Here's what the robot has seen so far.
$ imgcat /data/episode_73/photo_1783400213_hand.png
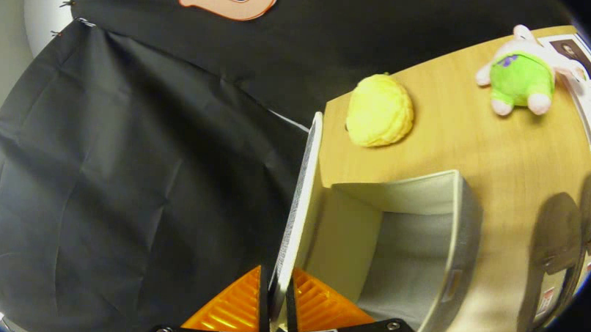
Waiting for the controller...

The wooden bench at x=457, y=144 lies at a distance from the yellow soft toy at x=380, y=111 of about 16.6 centimetres.
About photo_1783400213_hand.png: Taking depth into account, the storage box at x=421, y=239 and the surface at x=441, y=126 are 25.1 centimetres apart.
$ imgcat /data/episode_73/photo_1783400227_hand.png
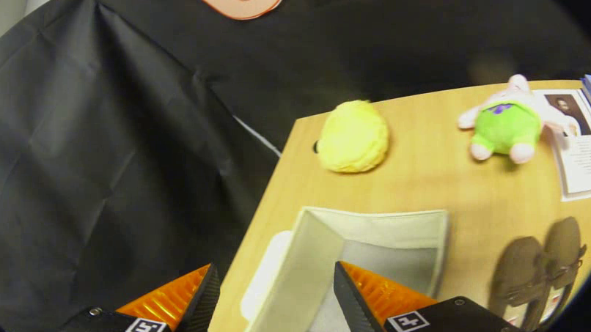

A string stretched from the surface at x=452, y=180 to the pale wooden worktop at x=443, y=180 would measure 1.7 centimetres.
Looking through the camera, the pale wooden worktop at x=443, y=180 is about 37.5 centimetres away.
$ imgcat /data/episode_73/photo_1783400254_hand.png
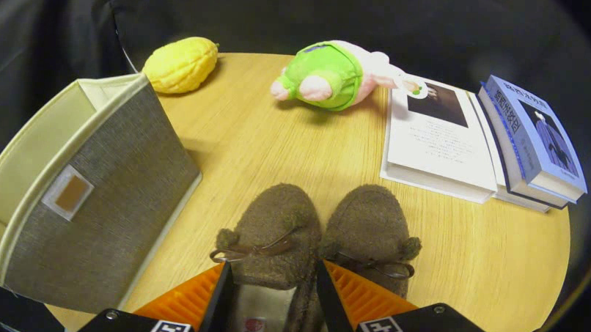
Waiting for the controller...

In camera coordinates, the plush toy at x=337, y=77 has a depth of 27.1 centimetres.
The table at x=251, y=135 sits 34.4 centimetres from the camera.
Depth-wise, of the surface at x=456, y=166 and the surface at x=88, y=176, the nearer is the surface at x=88, y=176.
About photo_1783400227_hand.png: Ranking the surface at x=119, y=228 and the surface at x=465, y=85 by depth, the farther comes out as the surface at x=119, y=228.
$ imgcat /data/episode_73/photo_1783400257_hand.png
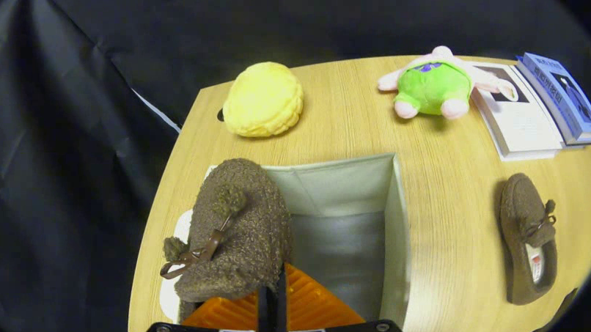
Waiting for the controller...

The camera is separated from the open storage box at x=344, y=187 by 24.5 centimetres.
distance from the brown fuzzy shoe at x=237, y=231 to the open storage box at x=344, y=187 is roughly 14.5 centimetres
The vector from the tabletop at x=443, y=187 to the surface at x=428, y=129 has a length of 12.7 centimetres.
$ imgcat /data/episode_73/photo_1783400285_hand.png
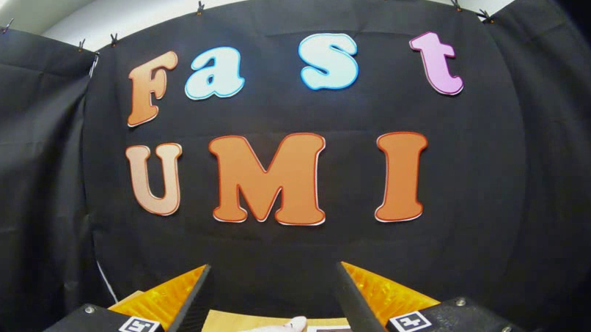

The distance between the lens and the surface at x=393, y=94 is 66.7 centimetres.
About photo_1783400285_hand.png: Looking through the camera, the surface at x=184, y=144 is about 74.9 centimetres away.
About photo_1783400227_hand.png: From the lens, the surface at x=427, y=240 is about 27.3 centimetres away.
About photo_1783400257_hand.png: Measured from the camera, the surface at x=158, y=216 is 44.3 centimetres away.
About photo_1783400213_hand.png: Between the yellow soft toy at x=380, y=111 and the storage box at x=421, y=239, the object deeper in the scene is the yellow soft toy.
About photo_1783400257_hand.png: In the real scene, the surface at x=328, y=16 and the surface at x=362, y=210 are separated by 51.0 centimetres, point to point.
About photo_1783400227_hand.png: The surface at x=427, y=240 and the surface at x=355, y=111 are 31.1 centimetres apart.
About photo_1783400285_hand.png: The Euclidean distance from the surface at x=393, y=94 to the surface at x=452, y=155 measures 28.4 centimetres.
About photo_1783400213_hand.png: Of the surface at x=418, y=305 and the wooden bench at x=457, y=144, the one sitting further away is the wooden bench at x=457, y=144.
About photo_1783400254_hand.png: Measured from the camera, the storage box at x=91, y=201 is 13.1 centimetres away.
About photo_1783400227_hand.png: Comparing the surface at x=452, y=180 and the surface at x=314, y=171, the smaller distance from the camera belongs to the surface at x=452, y=180.
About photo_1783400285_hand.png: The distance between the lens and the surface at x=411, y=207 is 64.4 centimetres.
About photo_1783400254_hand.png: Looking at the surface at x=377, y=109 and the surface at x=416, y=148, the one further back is the surface at x=377, y=109.
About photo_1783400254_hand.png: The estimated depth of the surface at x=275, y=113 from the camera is 37.8 centimetres.
